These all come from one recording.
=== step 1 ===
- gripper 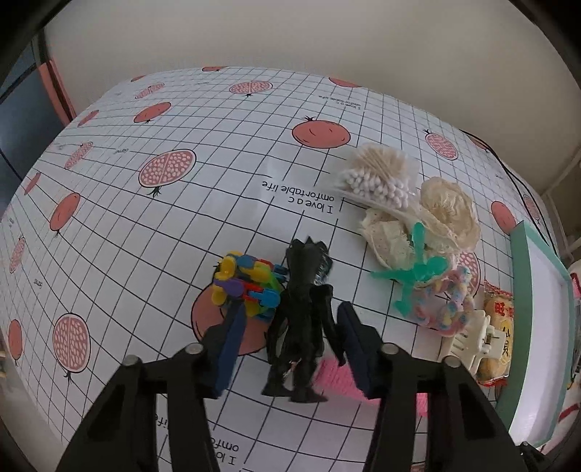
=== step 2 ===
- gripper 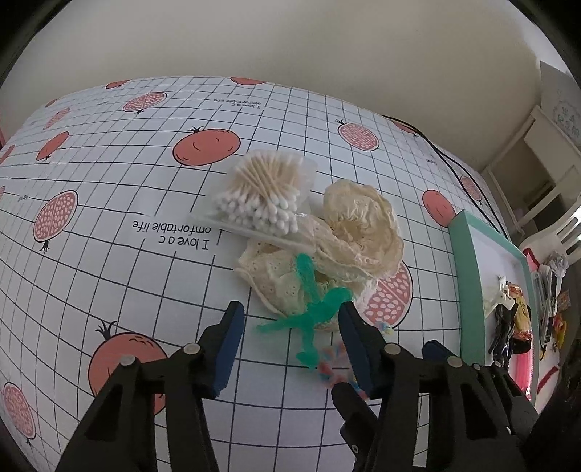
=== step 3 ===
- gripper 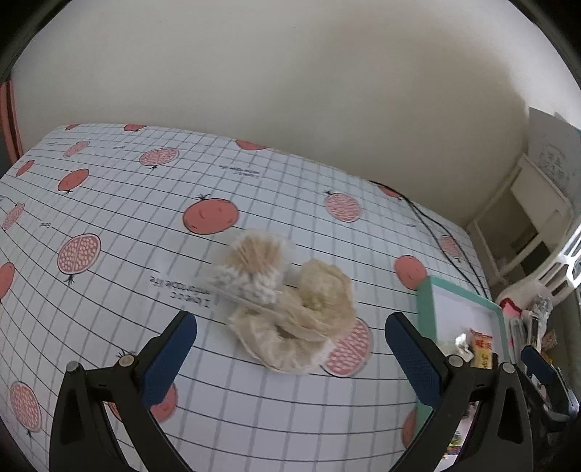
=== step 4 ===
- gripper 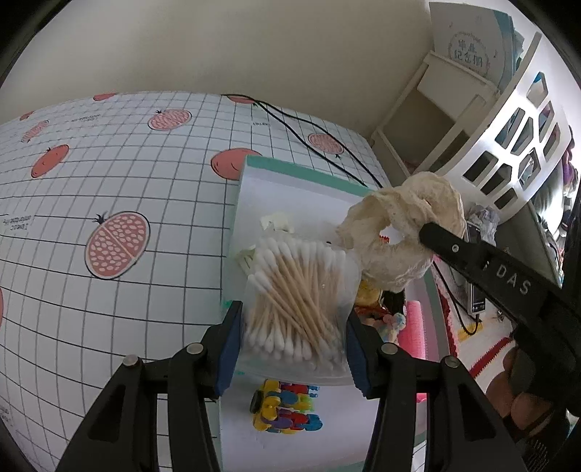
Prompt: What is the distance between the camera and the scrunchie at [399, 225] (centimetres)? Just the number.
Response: 15.9

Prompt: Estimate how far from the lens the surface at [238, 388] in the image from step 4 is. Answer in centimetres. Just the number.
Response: 13.4

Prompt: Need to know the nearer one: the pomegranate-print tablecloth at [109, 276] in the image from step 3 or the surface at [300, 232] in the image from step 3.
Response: pomegranate-print tablecloth at [109, 276] in the image from step 3

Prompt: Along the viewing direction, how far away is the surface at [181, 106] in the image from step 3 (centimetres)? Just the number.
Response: 40.2

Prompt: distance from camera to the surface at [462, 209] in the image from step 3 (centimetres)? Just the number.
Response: 48.7

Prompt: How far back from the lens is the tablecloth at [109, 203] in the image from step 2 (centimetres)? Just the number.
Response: 14.7

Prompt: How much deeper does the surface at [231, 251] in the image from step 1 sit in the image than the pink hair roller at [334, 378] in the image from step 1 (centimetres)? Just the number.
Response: 5.2

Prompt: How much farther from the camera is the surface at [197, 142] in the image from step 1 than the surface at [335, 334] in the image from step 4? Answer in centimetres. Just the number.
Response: 12.4

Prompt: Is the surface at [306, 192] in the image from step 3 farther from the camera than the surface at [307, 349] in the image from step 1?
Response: yes

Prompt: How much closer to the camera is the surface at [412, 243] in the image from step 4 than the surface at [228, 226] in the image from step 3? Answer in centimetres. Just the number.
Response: 10.4

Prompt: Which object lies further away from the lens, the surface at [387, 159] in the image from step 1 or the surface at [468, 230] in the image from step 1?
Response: surface at [387, 159] in the image from step 1

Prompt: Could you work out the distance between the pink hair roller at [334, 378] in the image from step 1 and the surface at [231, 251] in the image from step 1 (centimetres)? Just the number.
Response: 11.6

